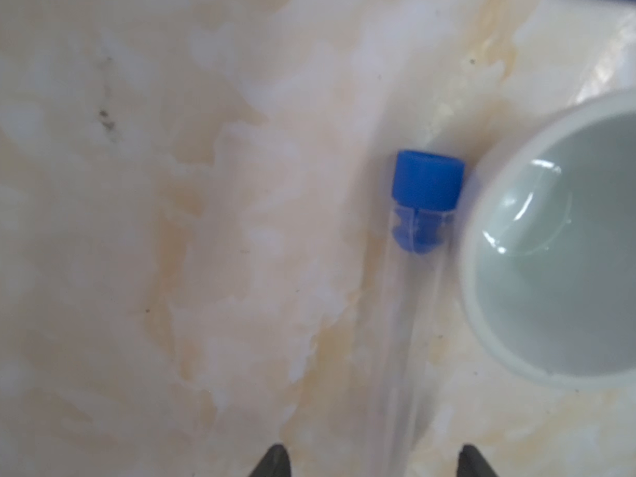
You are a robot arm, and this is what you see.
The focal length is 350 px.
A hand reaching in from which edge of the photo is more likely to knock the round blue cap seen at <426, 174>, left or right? right
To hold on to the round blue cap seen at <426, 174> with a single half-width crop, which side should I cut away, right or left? left
